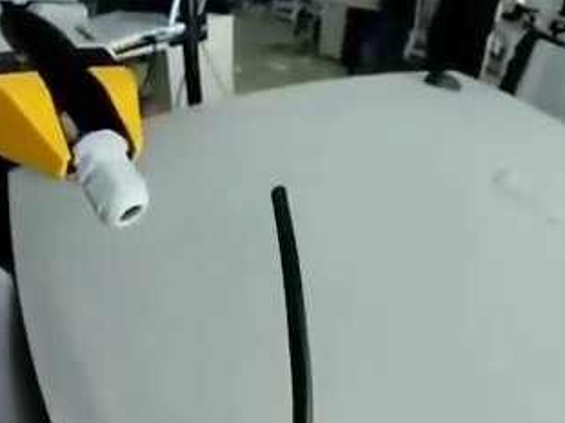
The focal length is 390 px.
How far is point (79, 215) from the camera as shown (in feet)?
1.276

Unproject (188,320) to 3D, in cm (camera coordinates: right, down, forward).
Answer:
(-7.2, 8.1, 27.6)

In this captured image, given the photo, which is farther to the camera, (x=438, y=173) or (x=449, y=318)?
(x=438, y=173)

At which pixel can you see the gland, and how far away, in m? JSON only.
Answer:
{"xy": [111, 184], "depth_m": 0.110}

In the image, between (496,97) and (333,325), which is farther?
(496,97)

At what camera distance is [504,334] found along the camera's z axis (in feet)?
0.885

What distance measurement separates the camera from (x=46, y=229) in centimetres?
36.7

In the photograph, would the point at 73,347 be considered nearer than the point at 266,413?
No

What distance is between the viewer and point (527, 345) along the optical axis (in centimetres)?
26.0

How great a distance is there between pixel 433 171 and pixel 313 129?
0.189m

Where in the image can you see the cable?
(298, 353)

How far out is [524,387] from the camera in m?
0.227

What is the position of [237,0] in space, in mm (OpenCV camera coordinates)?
(-604, -2890, 4650)

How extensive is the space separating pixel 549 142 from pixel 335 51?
337.3 cm

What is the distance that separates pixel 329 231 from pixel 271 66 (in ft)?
11.732

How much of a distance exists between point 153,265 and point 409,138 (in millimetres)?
432

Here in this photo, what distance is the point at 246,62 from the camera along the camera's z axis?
146.51 inches

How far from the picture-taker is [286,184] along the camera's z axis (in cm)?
44.1

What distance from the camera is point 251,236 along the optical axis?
1.183 feet
